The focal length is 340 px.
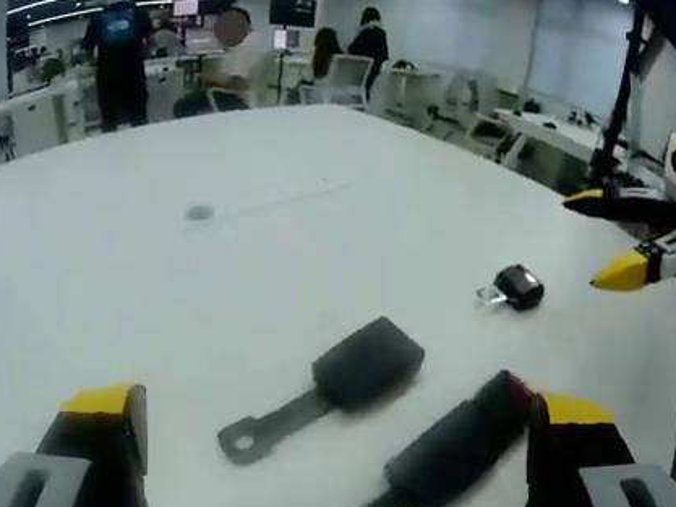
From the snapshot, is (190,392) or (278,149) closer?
(190,392)

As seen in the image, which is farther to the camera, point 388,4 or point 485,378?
point 388,4

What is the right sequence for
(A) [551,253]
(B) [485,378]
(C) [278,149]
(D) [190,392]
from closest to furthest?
(D) [190,392]
(B) [485,378]
(A) [551,253]
(C) [278,149]

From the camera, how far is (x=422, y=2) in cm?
419.0

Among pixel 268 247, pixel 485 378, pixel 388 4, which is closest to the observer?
pixel 485 378

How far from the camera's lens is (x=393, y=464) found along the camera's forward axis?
0.18 m

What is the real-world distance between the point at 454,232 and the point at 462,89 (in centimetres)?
398.5

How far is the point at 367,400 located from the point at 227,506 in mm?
121

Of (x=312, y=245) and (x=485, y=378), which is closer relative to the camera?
(x=485, y=378)

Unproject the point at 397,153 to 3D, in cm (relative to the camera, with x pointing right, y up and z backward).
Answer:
(13.7, 22.6, -74.6)

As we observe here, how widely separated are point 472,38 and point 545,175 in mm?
2936

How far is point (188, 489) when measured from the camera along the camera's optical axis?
158 millimetres

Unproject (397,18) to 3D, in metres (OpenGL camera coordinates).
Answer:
(1.004, 3.806, -4.579)

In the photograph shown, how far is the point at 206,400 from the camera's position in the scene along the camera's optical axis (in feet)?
0.71

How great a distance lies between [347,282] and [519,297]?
186 mm

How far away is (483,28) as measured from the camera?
374.3 centimetres

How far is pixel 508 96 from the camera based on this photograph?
3557mm

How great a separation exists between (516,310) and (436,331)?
0.357 feet

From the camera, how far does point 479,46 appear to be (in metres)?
3.88

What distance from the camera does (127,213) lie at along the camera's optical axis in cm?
39.6

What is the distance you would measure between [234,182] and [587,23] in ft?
16.04

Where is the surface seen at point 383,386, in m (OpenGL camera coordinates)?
(0.032, -0.095, -0.230)

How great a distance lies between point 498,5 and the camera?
344.3 centimetres
